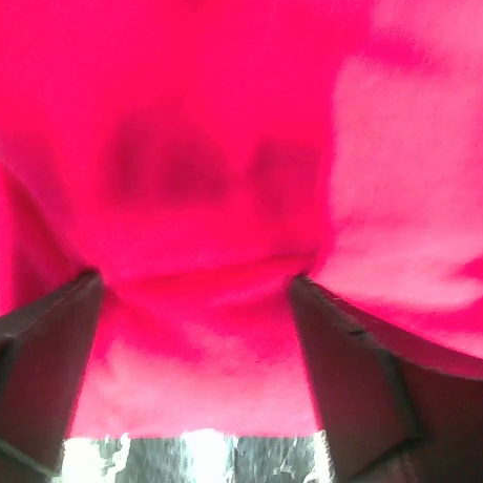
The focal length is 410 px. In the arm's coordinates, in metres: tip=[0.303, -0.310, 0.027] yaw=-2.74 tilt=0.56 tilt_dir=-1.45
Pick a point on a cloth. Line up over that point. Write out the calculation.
Cloth: pixel (204, 141)
Going straight down, the gripper lands at: (192, 287)
Error right in the image ≈ 0.003 m
Error up in the image ≈ 0.052 m
Image right, in the arm's axes = (cos(yaw), sin(yaw)) = (cos(-2.74), sin(-2.74)) = (-0.920, -0.391)
Image up, in the arm's axes = (-sin(yaw), cos(yaw)) = (0.391, -0.920)
Move = error right × image right + error up × image up = 0.003 × (-0.920, -0.391) + 0.052 × (0.391, -0.920) = (0.018, -0.049) m
Target = tip + move = (0.303, -0.310) + (0.018, -0.049) = (0.321, -0.359) m
Length of the move = √(0.018² + (-0.049)²) = 0.052 m
Lined up before moving (within 0.02 m)? 0.052 ≥ 0.02, so no
